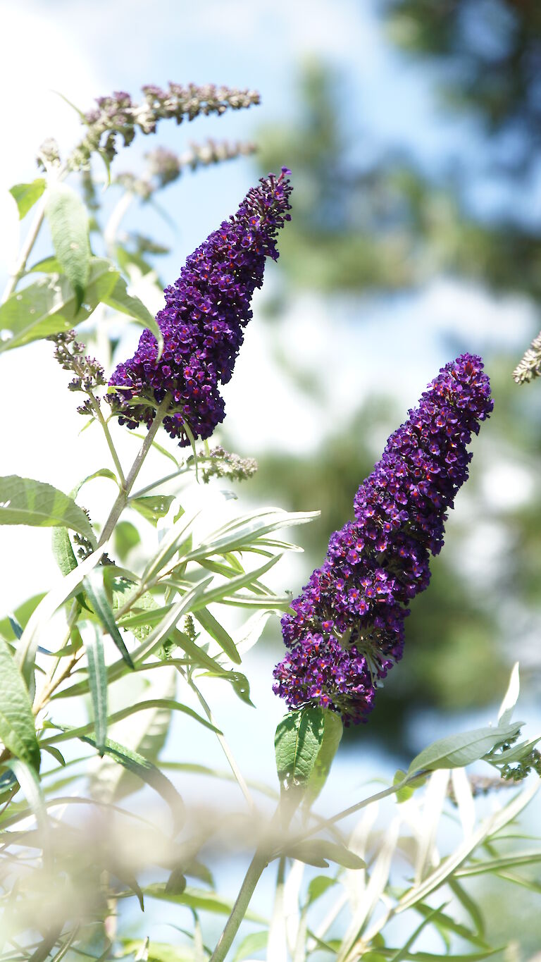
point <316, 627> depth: 58.5 centimetres
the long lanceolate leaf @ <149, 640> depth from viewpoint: 51.1 centimetres
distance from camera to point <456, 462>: 57.7 centimetres
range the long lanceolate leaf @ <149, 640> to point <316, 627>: 10.0 centimetres
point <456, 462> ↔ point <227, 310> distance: 12.1 centimetres
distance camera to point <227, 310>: 59.5 centimetres
